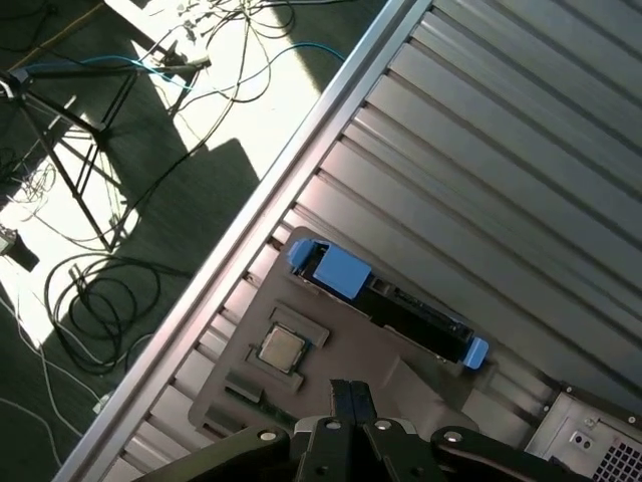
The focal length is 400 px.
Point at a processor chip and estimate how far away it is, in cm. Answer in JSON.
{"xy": [282, 348], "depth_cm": 35.1}
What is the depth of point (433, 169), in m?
0.382
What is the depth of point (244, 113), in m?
1.226
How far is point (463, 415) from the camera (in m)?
0.234
